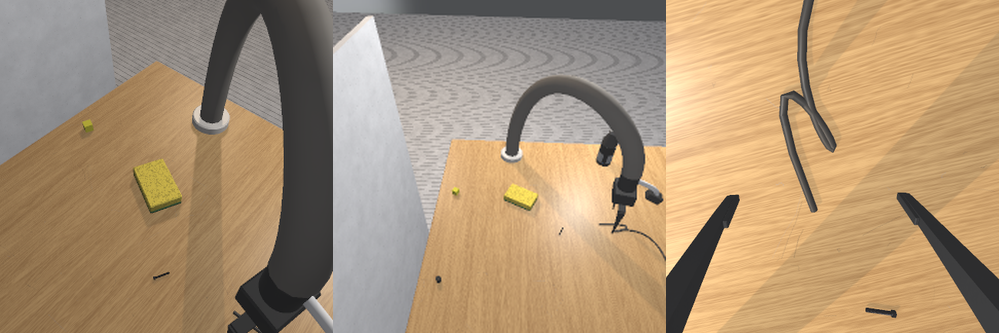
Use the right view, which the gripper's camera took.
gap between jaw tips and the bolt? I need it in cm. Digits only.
16.6

